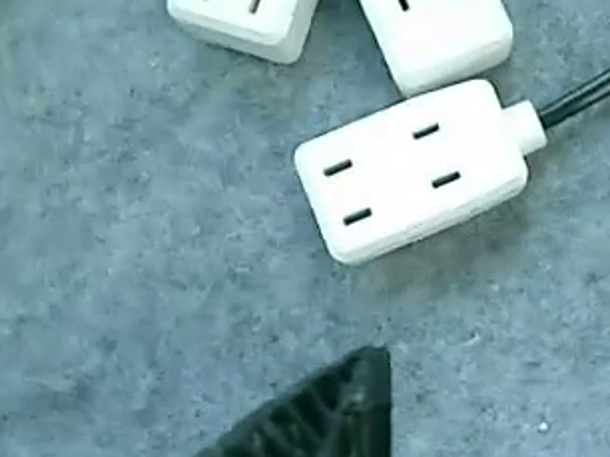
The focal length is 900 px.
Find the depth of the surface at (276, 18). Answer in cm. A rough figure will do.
The camera is 22 cm from the surface at (276, 18).
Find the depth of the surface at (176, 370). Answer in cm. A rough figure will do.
The camera is 23 cm from the surface at (176, 370).
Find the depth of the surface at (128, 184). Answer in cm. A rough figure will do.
The camera is 24 cm from the surface at (128, 184).
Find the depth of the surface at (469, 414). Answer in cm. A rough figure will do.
The camera is 22 cm from the surface at (469, 414).
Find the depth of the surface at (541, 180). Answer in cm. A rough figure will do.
The camera is 22 cm from the surface at (541, 180).
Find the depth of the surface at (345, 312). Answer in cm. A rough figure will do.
The camera is 23 cm from the surface at (345, 312).
